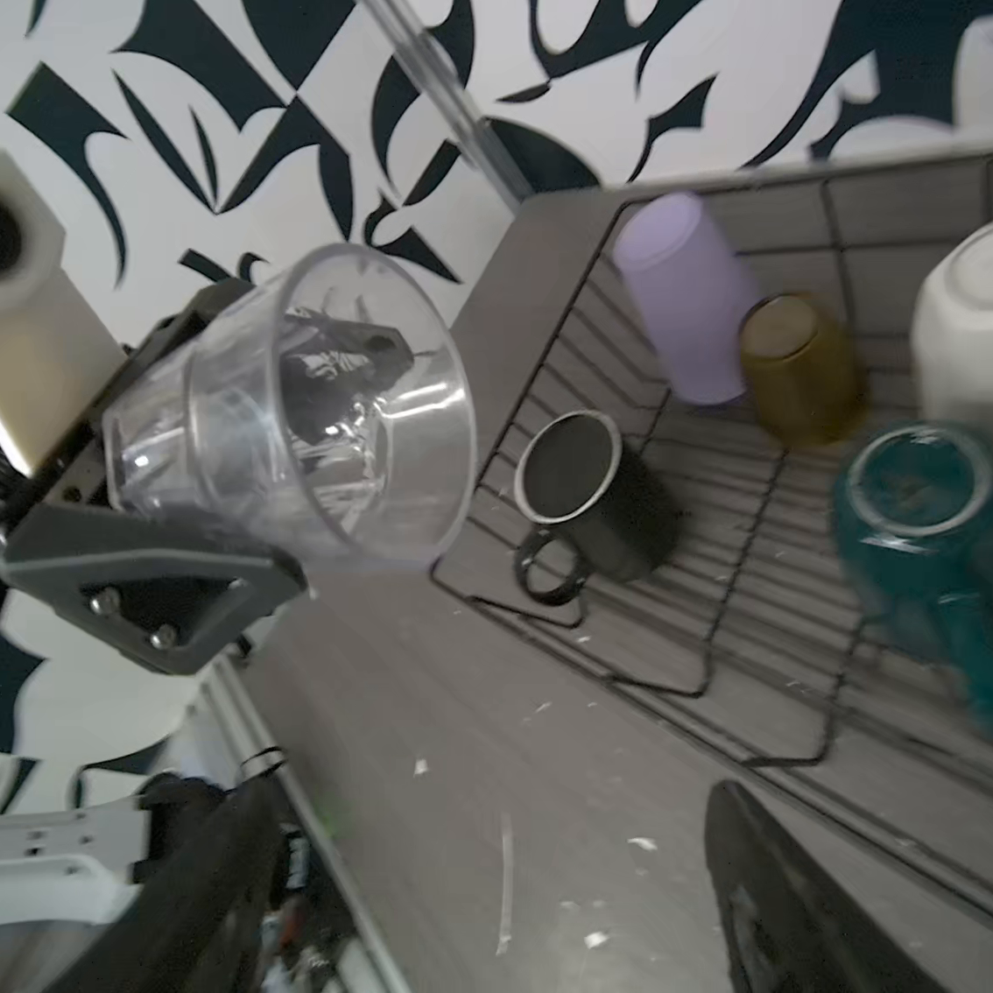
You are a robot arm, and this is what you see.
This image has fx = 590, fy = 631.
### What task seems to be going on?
Placing cups on a drying rack

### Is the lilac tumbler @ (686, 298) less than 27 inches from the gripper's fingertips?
Yes.

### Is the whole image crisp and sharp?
No, the image looks soft and somewhat blurry in places.

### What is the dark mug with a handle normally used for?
Drinking hot drinks

